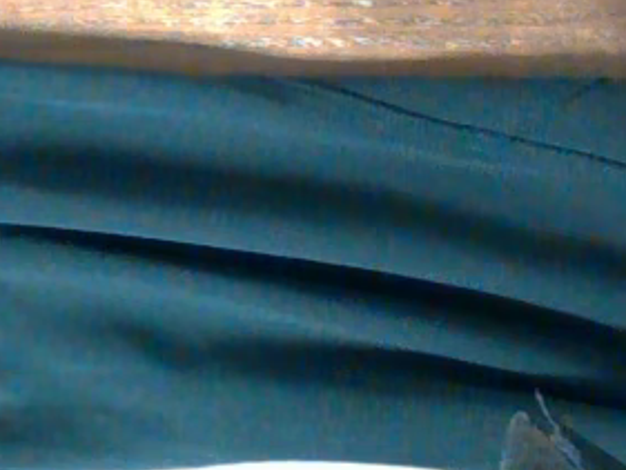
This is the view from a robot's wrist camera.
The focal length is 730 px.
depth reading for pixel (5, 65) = 0.188 m
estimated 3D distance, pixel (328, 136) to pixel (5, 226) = 0.096 m
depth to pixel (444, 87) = 0.175 m
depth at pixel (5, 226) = 0.199 m
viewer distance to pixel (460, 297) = 0.187 m
